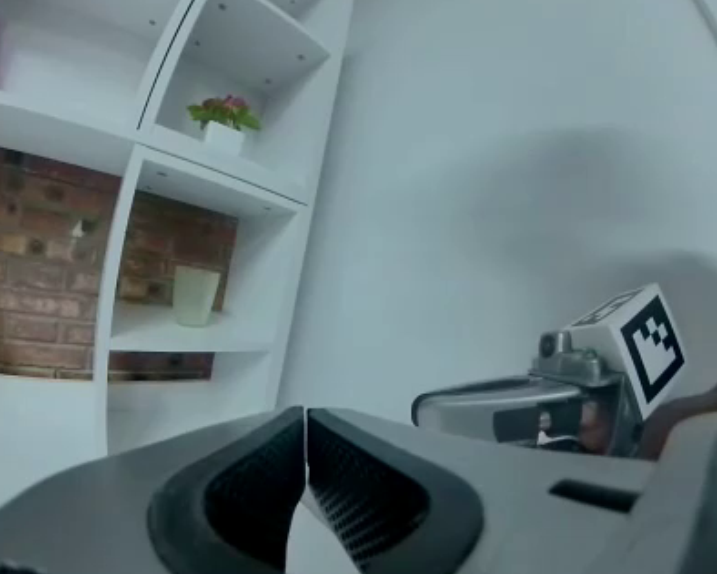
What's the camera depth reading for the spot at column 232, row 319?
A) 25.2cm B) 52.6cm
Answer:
B
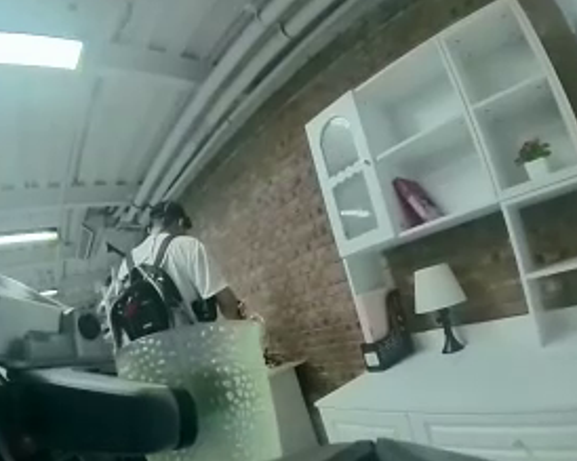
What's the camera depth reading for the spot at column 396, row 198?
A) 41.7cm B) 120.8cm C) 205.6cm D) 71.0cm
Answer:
B
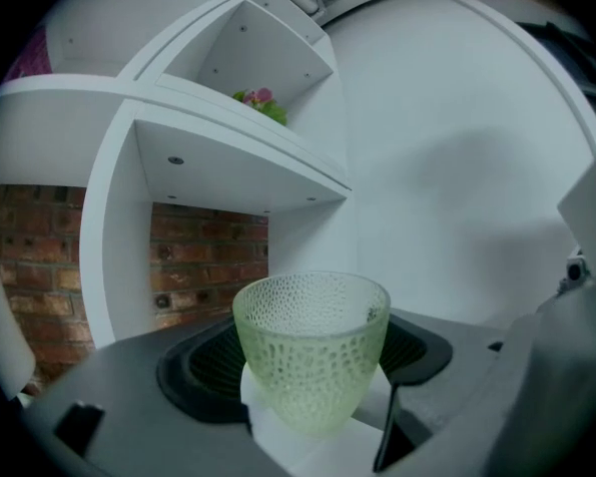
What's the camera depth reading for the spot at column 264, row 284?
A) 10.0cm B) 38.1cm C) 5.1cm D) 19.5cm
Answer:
A
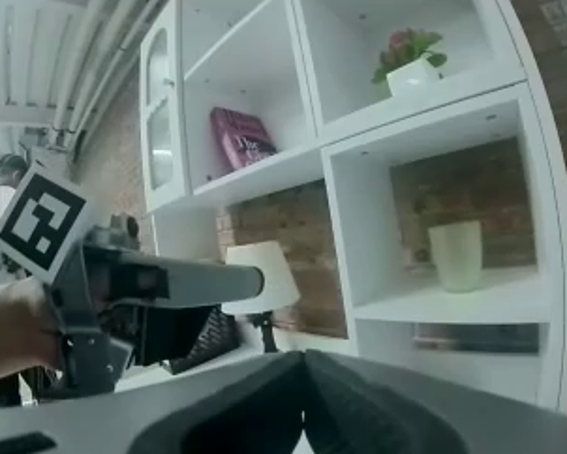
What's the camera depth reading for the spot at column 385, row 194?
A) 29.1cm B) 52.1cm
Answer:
B
